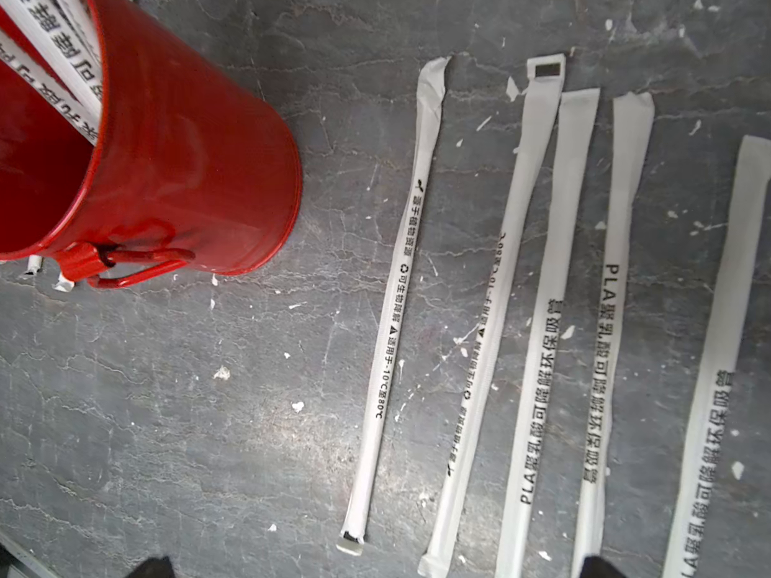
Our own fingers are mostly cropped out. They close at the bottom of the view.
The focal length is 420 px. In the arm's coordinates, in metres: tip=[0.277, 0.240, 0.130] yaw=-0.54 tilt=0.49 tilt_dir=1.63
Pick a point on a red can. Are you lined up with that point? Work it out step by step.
Red can: at (182, 192)
Going straight down, the gripper lands at: (452, 434)
Gap right in the picture ≈ -0.088 m
Gap up in the picture ≈ 0.096 m
Picture right, in the arm's axes = (cos(yaw), sin(yaw)) = (cos(-0.54), sin(-0.54)) = (0.858, -0.514)
Picture up, in the arm's axes = (-sin(yaw), cos(yaw)) = (0.514, 0.858)
Move = gap right × picture right + gap up × picture up = -0.088 × (0.858, -0.514) + 0.096 × (0.514, 0.858) = (-0.026, 0.128) m
Target = tip + move = (0.277, 0.240) + (-0.026, 0.128) = (0.251, 0.368) m
Distance to move = √((-0.026)² + 0.128²) = 0.131 m
Lined up (within 0.02 m)? 0.131 ≥ 0.02, so no
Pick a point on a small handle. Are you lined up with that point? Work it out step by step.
Small handle: at (169, 259)
Going straight down, the gripper lands at: (452, 434)
Gap right in the picture ≈ -0.104 m
Gap up in the picture ≈ 0.076 m
Picture right, in the arm's axes = (cos(yaw), sin(yaw)) = (cos(-0.54), sin(-0.54)) = (0.858, -0.514)
Picture up, in the arm's axes = (-sin(yaw), cos(yaw)) = (0.514, 0.858)
Move = gap right × picture right + gap up × picture up = -0.104 × (0.858, -0.514) + 0.076 × (0.514, 0.858) = (-0.050, 0.119) m
Target = tip + move = (0.277, 0.240) + (-0.050, 0.119) = (0.227, 0.359) m
Distance to move = √((-0.050)² + 0.119²) = 0.129 m
Lined up (within 0.02 m)? 0.129 ≥ 0.02, so no
